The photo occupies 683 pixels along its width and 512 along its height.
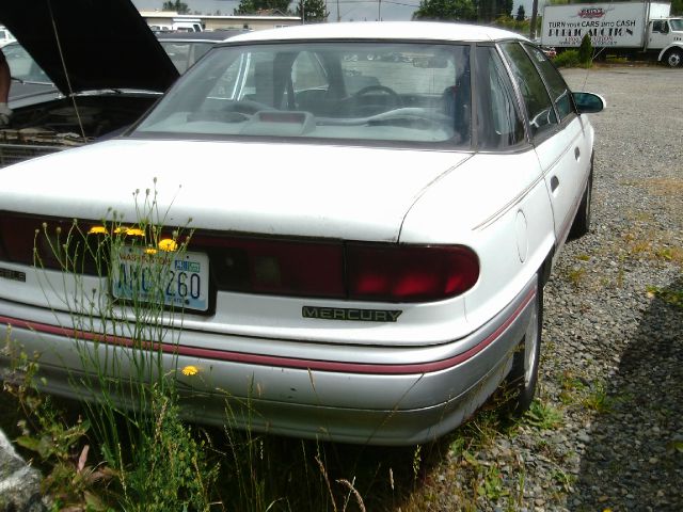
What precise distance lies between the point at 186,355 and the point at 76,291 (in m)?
0.35

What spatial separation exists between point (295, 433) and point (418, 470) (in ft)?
2.05

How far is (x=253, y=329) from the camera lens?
2.13 metres

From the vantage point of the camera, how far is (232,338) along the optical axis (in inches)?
84.4

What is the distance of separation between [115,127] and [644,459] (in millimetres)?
4386

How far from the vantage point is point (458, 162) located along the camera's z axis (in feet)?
8.39

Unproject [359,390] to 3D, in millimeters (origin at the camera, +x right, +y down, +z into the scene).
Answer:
(48, 367, 2037)

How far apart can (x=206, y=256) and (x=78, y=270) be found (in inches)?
18.0

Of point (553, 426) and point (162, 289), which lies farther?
point (553, 426)

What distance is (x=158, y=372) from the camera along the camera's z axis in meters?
2.07

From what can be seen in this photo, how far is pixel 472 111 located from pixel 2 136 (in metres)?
3.36

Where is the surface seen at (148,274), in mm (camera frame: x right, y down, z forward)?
(-557, 54, 2162)

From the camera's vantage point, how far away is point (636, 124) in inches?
513

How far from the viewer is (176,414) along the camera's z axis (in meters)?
1.97

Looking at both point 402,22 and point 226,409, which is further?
point 402,22

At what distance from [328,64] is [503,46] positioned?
814 mm

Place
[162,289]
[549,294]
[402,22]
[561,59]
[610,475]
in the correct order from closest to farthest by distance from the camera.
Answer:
[162,289] < [610,475] < [402,22] < [549,294] < [561,59]

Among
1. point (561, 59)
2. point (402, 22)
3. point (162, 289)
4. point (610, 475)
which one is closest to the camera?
point (162, 289)

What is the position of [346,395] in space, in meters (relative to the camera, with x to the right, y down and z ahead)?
(0.01, 0.38, 2.04)

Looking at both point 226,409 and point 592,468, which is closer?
point 226,409

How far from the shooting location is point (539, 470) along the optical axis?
267cm

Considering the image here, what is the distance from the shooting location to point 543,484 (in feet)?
8.50

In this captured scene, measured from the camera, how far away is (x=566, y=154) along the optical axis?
3.81m
